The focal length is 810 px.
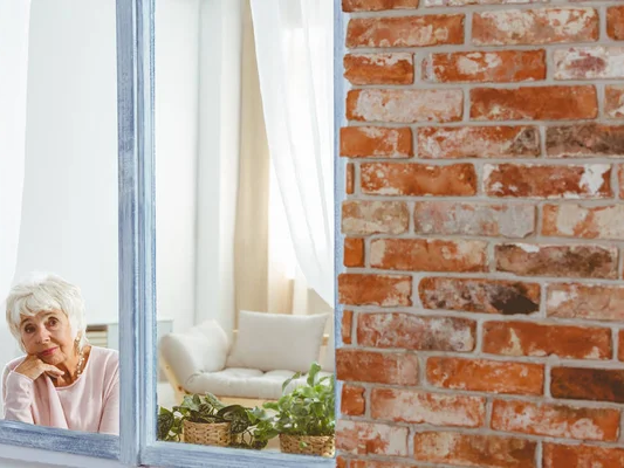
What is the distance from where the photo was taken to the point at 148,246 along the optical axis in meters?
2.35

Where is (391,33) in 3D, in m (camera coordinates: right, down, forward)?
(0.16, -0.40, 1.62)

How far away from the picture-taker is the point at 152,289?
237 cm

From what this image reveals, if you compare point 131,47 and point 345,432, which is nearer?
point 345,432

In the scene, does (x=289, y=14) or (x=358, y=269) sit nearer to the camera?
(x=358, y=269)

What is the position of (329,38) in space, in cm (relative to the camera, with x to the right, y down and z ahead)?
(5, -51, 211)

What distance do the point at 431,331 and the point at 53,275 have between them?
4.56 ft

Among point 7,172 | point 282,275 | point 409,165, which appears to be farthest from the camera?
point 7,172

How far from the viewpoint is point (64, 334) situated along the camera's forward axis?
8.23 ft

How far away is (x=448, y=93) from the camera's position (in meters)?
1.59

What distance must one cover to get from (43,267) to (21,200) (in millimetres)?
230

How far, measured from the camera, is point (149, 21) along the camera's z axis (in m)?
2.35

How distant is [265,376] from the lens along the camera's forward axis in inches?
88.2

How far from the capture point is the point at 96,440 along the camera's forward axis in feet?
7.95

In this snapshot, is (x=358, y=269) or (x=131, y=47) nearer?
(x=358, y=269)

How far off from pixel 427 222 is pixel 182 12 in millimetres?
1115

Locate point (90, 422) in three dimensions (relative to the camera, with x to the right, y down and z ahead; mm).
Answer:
(-667, 570, 2459)

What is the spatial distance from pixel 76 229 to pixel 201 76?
0.62m

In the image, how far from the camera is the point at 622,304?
4.93 feet

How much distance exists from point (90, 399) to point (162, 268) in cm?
48

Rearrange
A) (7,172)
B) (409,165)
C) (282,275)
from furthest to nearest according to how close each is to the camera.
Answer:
(7,172) > (282,275) > (409,165)

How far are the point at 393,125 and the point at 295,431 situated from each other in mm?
950

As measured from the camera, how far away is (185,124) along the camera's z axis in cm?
233
